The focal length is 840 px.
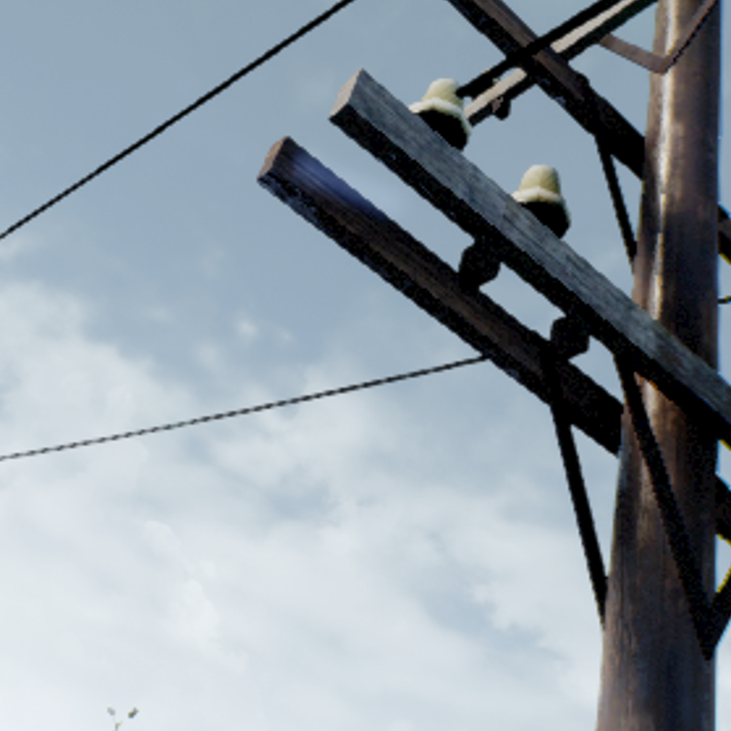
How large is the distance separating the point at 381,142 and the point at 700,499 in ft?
3.62

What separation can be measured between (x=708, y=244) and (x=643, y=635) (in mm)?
1163

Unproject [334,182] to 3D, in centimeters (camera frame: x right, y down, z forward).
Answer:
(-8, -43, 190)

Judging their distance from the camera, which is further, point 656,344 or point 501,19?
point 501,19

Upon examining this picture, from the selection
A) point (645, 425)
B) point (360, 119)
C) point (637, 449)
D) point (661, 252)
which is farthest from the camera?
point (661, 252)

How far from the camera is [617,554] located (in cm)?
205

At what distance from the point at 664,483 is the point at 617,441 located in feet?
1.11

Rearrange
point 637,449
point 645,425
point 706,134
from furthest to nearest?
1. point 706,134
2. point 637,449
3. point 645,425

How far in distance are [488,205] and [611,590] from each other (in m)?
0.90

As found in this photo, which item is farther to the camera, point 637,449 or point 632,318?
point 637,449

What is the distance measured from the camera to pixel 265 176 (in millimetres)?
1806

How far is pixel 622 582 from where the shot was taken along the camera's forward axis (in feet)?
6.51

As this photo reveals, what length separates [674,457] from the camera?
2.11 meters

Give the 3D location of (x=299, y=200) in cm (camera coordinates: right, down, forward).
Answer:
(-15, -38, 184)

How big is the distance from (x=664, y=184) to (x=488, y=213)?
1098 millimetres

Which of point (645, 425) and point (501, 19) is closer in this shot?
point (645, 425)

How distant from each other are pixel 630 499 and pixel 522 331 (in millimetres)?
460

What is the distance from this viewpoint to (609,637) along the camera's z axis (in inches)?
76.6

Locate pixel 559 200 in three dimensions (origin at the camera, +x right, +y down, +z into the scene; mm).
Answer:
(409, -374, 1904)

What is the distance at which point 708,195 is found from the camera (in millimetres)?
2624

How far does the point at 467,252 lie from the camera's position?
177 centimetres

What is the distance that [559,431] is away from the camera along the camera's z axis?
2140mm

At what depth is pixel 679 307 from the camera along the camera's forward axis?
7.75 feet
